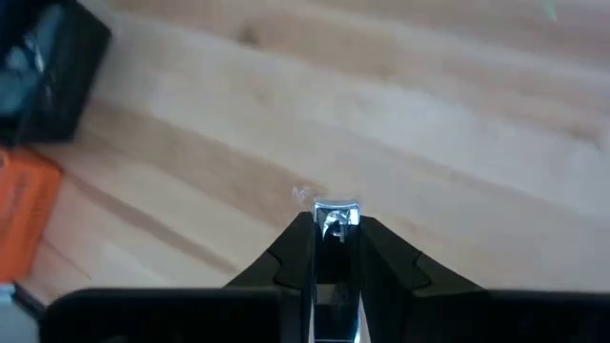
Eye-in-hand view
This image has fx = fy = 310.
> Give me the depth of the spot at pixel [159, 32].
11.9 inches.
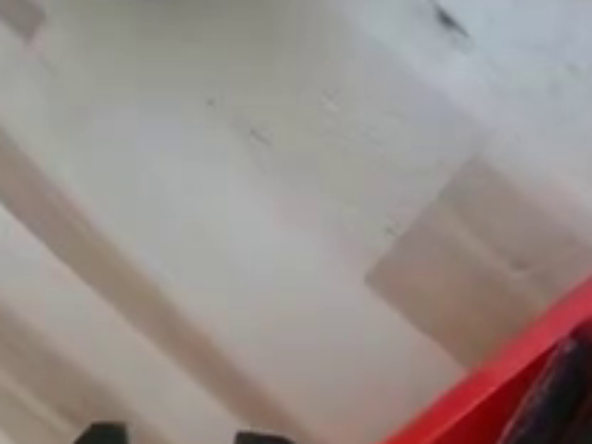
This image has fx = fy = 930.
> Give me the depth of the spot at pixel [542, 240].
8.7 inches.
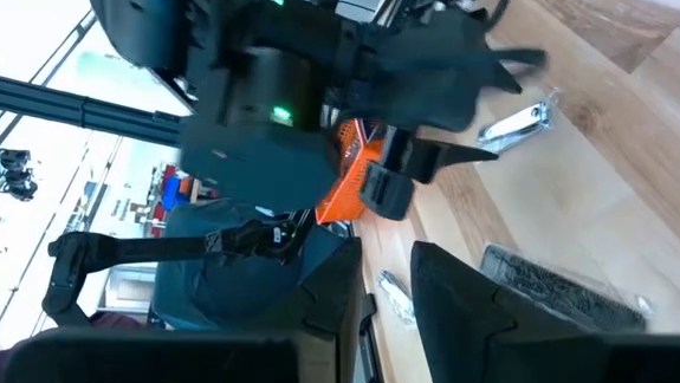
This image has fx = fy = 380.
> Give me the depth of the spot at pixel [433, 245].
3.8 inches.
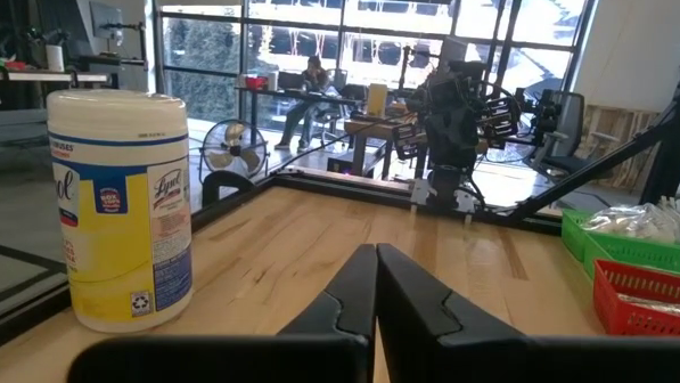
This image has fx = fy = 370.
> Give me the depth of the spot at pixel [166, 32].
190.4 inches.
